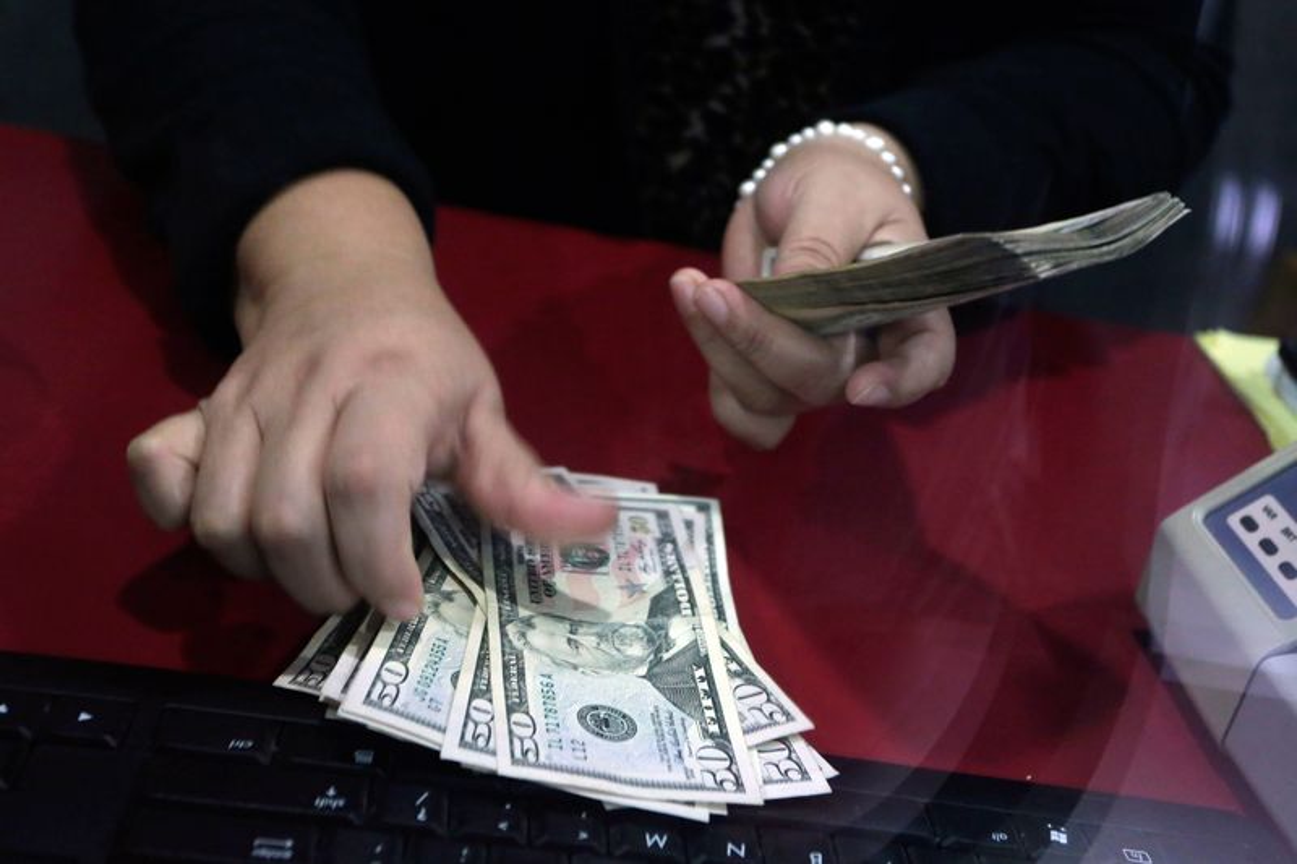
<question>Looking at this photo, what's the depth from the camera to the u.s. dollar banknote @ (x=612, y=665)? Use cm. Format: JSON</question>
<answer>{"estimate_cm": 48.0}</answer>
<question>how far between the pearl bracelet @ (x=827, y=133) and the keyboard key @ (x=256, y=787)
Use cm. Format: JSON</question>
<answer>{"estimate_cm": 31.6}</answer>
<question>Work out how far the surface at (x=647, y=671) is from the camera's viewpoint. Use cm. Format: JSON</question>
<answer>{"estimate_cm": 48.0}</answer>
